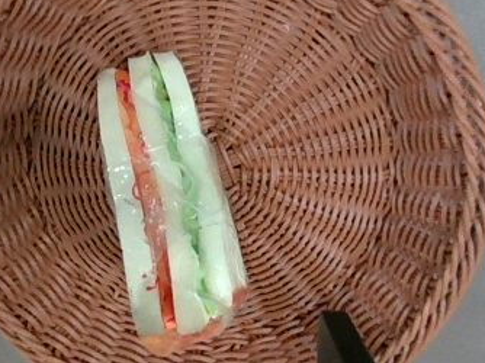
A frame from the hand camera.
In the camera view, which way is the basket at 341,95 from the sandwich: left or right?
right
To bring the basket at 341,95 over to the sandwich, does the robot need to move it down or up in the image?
down
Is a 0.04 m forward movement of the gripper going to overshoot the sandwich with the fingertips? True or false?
false
